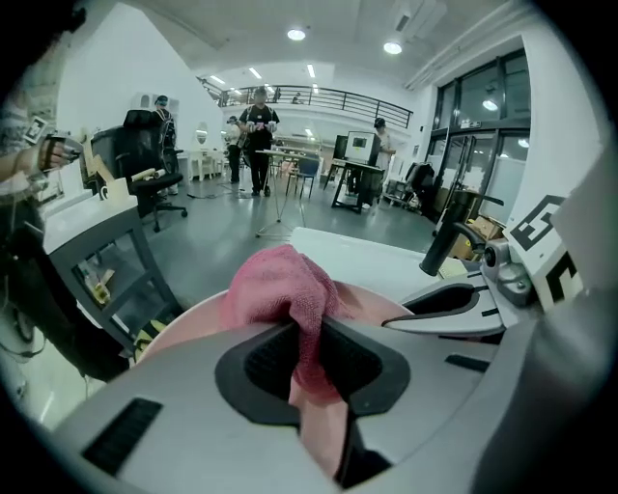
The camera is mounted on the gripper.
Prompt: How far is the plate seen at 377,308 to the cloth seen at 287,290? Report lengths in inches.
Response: 4.4 in.

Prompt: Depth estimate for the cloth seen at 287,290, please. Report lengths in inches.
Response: 3.6 in.

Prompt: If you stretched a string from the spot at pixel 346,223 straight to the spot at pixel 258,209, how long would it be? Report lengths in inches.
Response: 45.4 in.

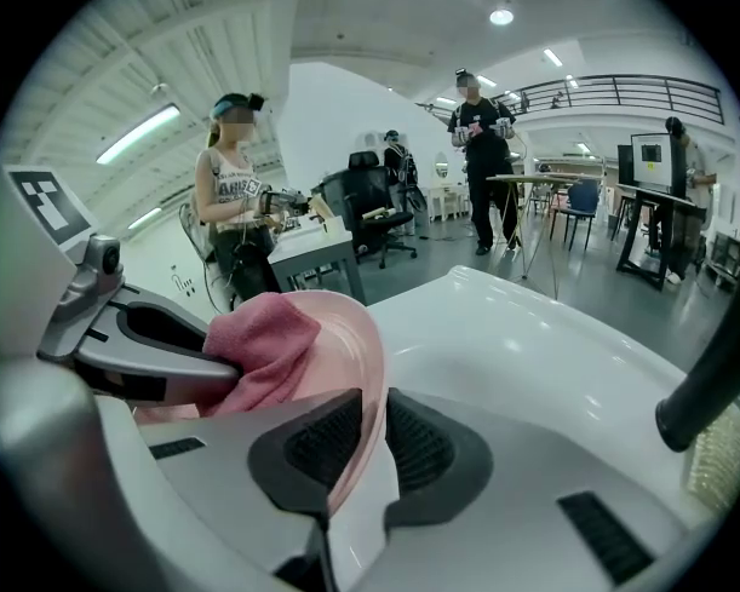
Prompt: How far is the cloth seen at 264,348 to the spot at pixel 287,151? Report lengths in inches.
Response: 114.6 in.

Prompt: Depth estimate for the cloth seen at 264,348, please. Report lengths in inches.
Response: 4.9 in.

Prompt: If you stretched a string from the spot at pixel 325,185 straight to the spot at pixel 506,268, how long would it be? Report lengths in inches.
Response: 87.2 in.

